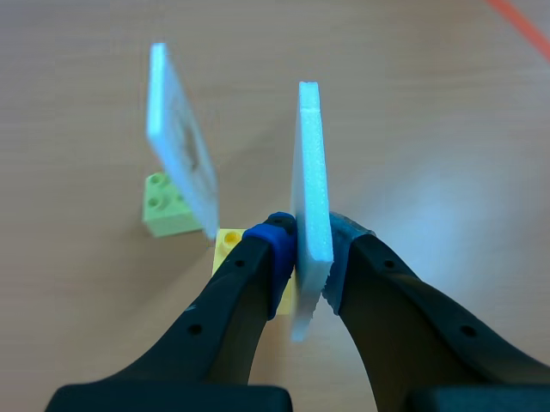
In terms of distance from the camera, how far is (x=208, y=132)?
0.796 ft

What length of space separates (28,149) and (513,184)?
328mm

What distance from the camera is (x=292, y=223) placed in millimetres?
112

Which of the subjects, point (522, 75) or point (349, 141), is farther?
point (522, 75)

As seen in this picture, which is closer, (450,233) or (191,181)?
(191,181)

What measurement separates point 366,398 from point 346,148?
0.151 metres

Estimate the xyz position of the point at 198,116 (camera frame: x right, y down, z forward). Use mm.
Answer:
(-59, -72, 252)

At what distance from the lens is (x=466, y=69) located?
27.8 cm

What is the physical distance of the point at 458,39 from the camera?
0.303 meters

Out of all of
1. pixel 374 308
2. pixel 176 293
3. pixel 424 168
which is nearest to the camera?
pixel 374 308

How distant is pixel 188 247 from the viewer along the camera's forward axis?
191 mm

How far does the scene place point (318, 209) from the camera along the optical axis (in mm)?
82

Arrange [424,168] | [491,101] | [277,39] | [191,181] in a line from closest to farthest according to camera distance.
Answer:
[191,181], [424,168], [491,101], [277,39]

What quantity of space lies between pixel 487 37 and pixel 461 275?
9.82 inches

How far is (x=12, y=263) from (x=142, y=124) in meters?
0.122

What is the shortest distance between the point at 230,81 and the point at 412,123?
145 mm

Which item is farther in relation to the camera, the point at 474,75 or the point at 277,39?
the point at 277,39

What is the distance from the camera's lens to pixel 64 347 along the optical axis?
163 millimetres

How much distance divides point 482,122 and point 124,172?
0.834 feet

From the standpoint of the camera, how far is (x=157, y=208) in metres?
0.181

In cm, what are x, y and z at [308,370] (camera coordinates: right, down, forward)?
(1.4, 7.2, 15.4)

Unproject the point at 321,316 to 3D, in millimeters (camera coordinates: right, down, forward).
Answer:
(22, 51, 168)

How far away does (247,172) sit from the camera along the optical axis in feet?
0.724
